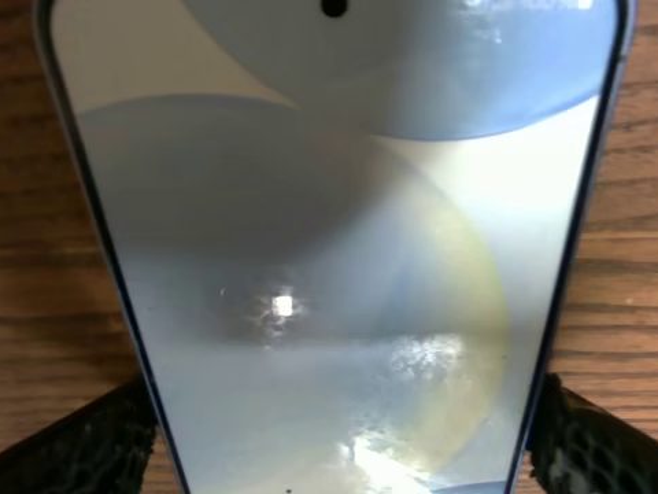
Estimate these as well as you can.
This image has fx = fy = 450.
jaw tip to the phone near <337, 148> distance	5.8 cm
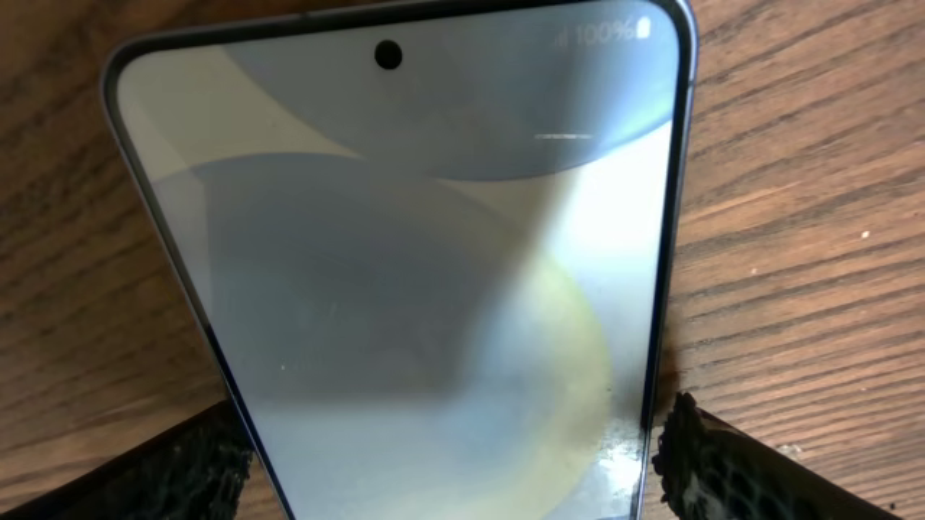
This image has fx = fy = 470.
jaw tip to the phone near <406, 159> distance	5.6 cm
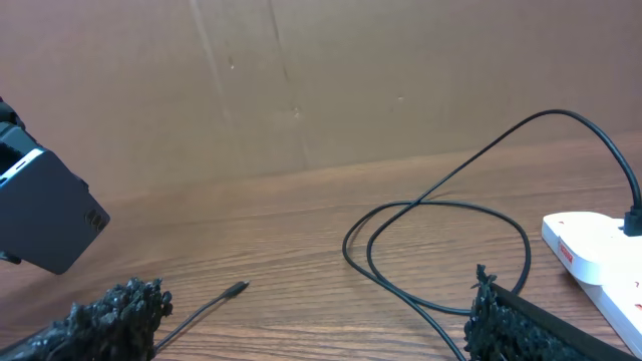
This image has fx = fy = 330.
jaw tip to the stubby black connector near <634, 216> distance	31.3 cm
